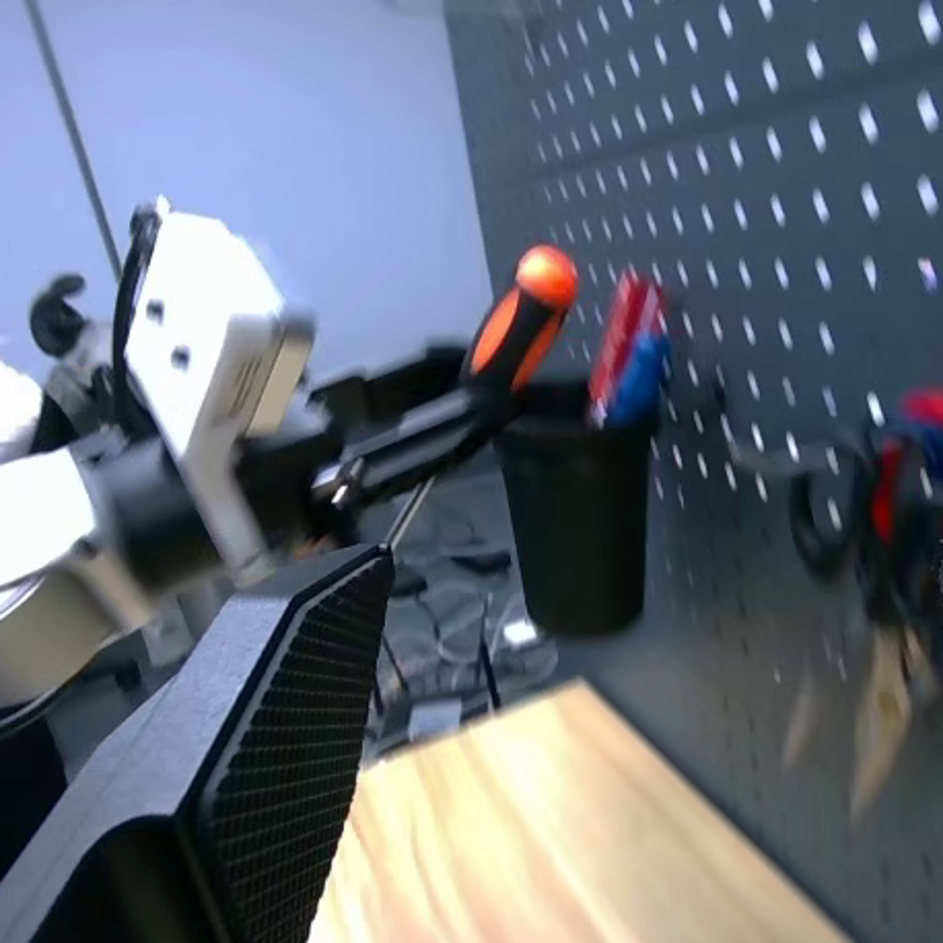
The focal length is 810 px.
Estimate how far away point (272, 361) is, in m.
0.217
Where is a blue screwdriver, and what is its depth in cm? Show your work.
Pixel: (635, 351)
Opposite edges: (602, 345), (666, 361)
Size in pixels = √((666 - 602)² + (361 - 345)²) = 66 px
Real size ≈ 3.0 cm
Distance = focal length · real size / size in pixels = 810 · 3.0 / 66 = 36.8 cm
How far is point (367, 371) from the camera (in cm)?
31.7
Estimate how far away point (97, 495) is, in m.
0.238
